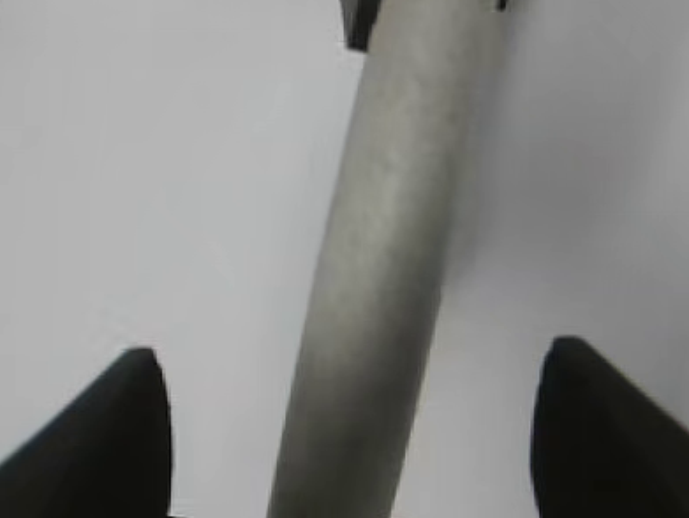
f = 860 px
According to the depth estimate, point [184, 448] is 30.0 centimeters from the camera.
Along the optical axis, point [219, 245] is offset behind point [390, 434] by 14.6 centimeters.
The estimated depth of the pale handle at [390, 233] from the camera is 11.1 centimeters.
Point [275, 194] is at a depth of 26.1 centimeters.
